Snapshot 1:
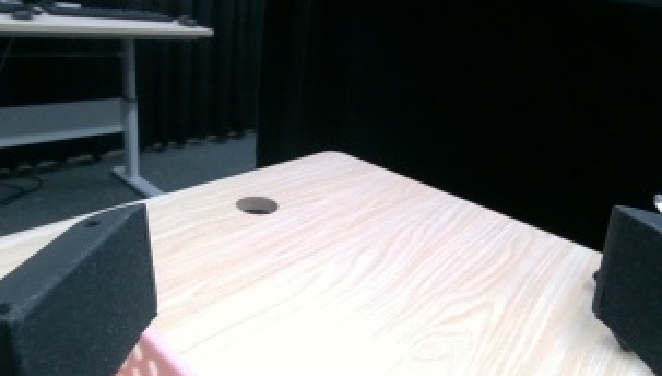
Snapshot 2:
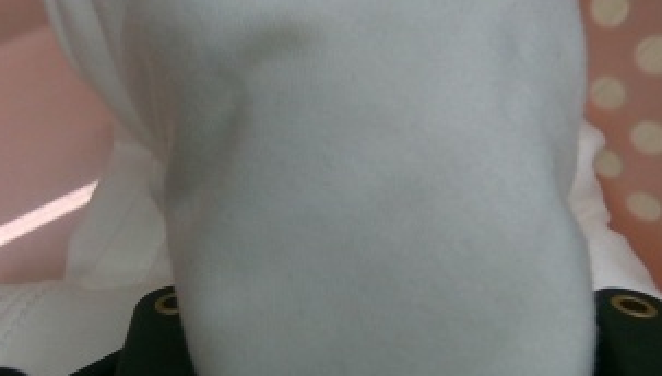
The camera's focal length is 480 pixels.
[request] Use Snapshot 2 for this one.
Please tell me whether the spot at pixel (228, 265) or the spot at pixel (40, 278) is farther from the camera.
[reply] The spot at pixel (40, 278)
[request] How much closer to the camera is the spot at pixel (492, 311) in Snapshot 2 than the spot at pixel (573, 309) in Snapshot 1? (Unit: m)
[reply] 0.40 m
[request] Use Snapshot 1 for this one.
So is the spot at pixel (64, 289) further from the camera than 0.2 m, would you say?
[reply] Nope
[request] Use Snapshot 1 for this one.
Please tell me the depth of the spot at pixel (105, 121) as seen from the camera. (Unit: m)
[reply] 2.05 m
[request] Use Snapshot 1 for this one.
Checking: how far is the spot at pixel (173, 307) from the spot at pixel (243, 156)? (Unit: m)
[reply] 2.38 m
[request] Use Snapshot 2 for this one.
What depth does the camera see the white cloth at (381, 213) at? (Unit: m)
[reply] 0.06 m
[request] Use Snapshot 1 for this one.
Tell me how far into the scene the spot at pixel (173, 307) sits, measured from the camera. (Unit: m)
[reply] 0.38 m
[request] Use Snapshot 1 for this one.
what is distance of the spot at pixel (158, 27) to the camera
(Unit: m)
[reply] 1.71 m
